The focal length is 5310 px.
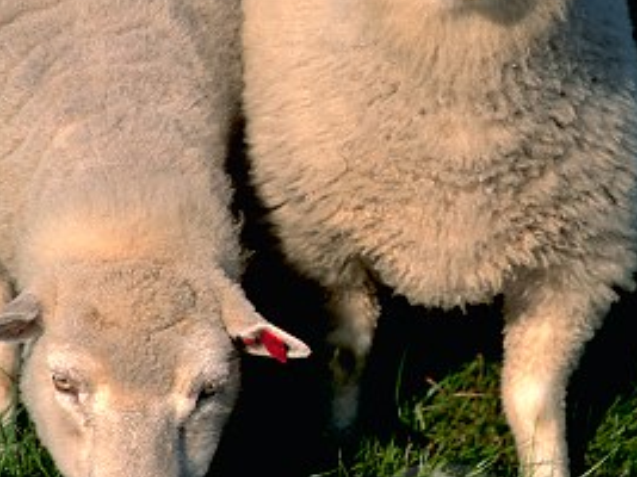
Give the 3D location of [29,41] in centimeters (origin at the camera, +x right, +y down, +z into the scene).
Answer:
(-74, -50, 1358)

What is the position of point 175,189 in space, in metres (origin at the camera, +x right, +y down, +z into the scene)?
(-0.34, -0.12, 12.65)

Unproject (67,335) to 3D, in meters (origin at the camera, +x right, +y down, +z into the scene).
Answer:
(-0.57, 0.22, 12.09)

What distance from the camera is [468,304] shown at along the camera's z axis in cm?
1459

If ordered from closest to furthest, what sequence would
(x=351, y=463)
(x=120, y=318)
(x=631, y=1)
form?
(x=120, y=318), (x=351, y=463), (x=631, y=1)

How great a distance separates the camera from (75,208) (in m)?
12.5

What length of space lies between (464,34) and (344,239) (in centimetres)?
90

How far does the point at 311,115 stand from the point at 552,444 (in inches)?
47.2

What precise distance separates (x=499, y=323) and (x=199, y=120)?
2.60m

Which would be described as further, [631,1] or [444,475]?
[631,1]

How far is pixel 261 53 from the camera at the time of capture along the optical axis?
46.0 feet

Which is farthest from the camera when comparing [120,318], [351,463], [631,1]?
[631,1]

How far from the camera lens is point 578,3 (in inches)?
534

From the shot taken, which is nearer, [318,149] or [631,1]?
[318,149]

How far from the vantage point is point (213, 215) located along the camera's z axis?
12707mm

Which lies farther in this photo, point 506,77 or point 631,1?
point 631,1

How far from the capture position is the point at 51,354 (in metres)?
12.1

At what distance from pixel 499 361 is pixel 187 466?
10.1ft

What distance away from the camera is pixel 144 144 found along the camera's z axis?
1295cm

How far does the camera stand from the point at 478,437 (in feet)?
48.5

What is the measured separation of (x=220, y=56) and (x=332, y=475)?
115 centimetres

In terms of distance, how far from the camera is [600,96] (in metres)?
13.7

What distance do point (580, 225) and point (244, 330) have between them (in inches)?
65.3
